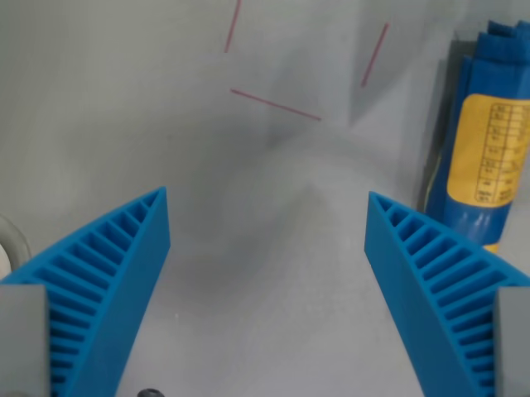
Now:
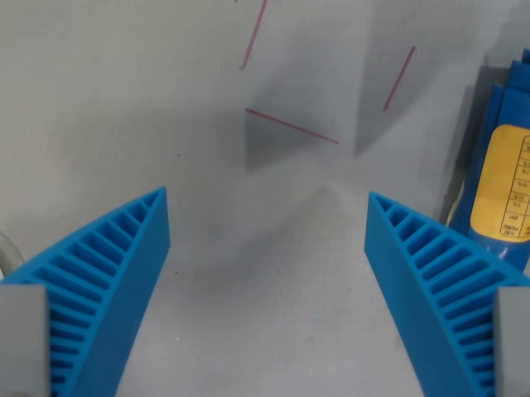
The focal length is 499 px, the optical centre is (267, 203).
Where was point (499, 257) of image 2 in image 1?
[476, 223]
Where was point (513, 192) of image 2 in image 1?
[485, 158]
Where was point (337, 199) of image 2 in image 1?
[322, 175]
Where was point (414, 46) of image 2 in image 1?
[387, 23]
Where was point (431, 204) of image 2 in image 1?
[411, 177]
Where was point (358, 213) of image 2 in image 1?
[342, 188]
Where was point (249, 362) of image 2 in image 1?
[246, 336]
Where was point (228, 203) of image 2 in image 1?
[218, 182]
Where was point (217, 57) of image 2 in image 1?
[200, 41]
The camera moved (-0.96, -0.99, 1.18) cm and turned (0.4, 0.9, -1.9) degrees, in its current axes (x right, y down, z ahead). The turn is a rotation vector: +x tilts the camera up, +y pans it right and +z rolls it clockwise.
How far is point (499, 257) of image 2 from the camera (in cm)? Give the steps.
In image 1: (476, 223)
Lens distortion: small
Corrected for the turn = (476, 223) rotated by (-0.4, -0.9, 1.9) degrees = (466, 233)
Shift in x = 466 − 499 = -33 px
Pixels from centre = 466 − 267 = 199 px
Depth = (focal length × move right − pixels from centre × move ahead) / shift = (499 × (-0.96) − 199 × 1.18) / (-33) = (-479.04 − 234.82) / (-33) = -713.86 / (-33) = 21.6 cm
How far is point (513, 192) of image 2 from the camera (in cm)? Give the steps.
In image 1: (485, 158)
Lens distortion: small
Corrected for the turn = (485, 158) rotated by (-0.4, -0.9, 1.9) degrees = (477, 169)
Shift in x = 477 − 513 = -36 px
Pixels from centre = 477 − 267 = 210 px
Depth = (focal length × move right − pixels from centre × move ahead) / shift = (499 × (-0.96) − 210 × 1.18) / (-36) = (-479.04 − 247.8) / (-36) = -726.84 / (-36) = 20.2 cm
